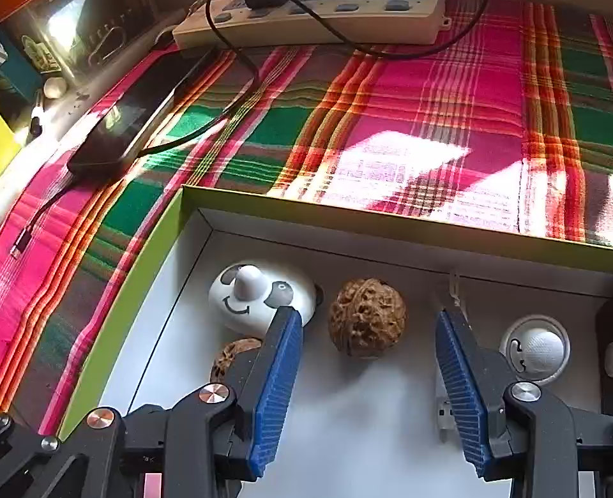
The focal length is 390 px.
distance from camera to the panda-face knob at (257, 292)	145 mm.
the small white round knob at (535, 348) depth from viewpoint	102 mm.
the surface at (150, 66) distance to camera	333 mm.
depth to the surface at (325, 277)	169 mm.
